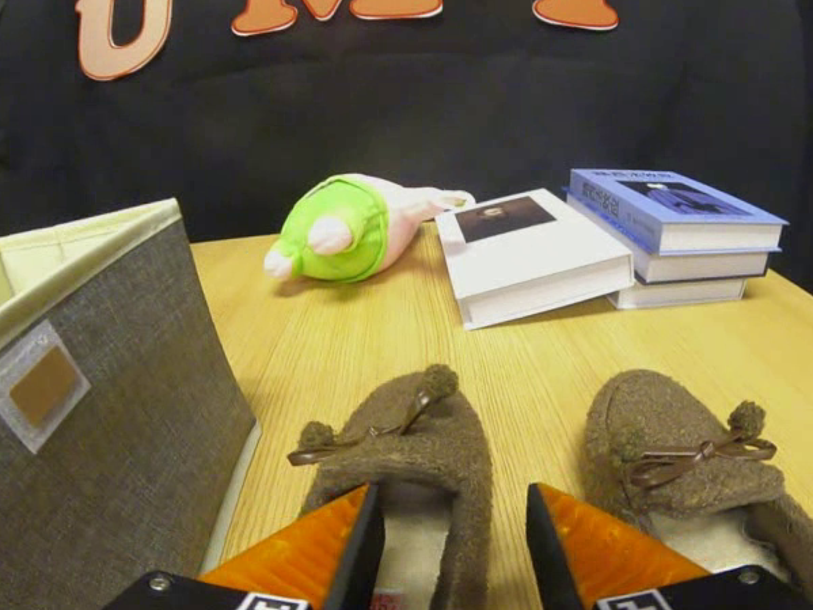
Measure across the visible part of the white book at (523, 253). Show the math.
Actual span ≈ 15.9 cm
Edge pixels: (448, 274), (606, 232)
Span in pixels = sqrt((606 - 448)^2 + (274 - 232)^2) = 163 px
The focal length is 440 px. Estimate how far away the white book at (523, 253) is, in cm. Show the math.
Distance from the camera = focal length * actual span / span in pixels = 440 * 15.9 / 163 = 42.9 cm
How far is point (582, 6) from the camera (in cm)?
54.7
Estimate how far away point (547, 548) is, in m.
0.100
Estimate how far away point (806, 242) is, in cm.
71.1
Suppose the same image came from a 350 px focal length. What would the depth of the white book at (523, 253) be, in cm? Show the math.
Distance from the camera = focal length * actual span / span in pixels = 350 * 15.9 / 163 = 34.1 cm
